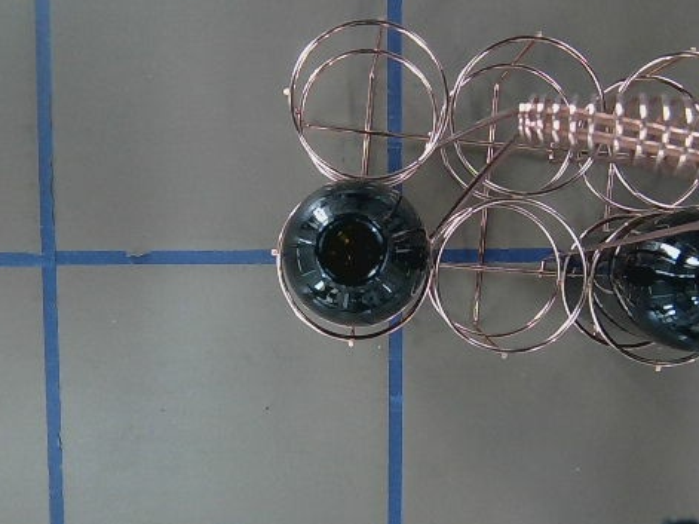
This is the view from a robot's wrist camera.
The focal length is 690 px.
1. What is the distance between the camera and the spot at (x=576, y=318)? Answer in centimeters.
44.8
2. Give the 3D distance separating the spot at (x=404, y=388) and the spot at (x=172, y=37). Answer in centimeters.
29.2
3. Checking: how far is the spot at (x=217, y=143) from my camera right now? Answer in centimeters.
48.7
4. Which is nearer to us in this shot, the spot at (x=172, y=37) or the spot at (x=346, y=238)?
spot at (x=346, y=238)
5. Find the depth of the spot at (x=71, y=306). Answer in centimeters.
49.7
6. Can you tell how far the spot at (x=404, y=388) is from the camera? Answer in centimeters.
48.9
